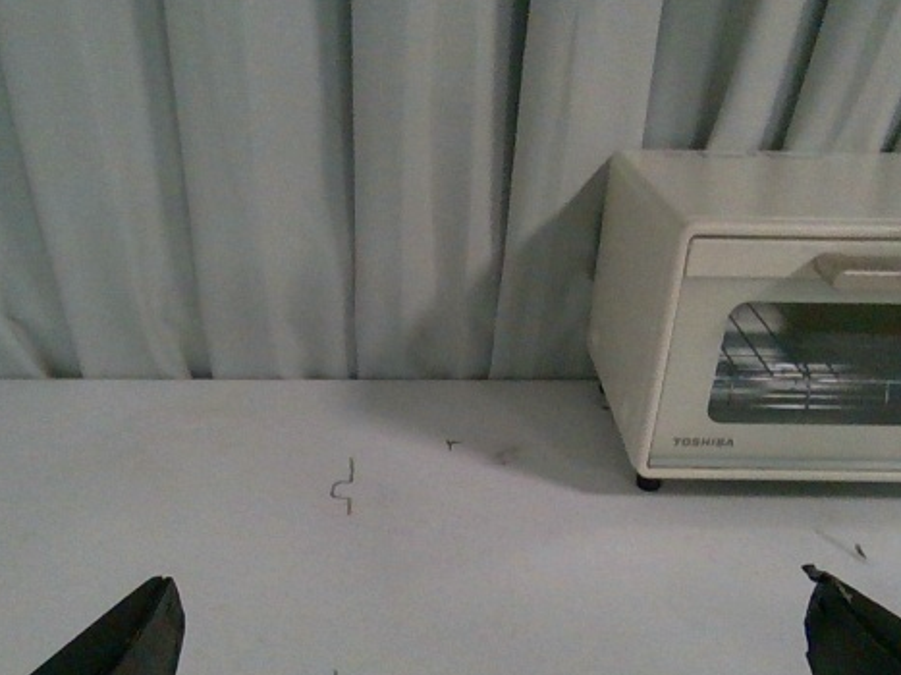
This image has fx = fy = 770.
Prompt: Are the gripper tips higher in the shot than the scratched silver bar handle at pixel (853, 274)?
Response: No

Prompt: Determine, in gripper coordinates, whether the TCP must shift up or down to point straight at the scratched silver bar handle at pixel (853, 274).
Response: Down

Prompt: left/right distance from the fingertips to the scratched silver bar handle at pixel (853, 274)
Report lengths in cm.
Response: Right by 23.5 centimeters

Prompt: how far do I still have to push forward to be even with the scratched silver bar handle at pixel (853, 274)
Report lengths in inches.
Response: 12.8 inches

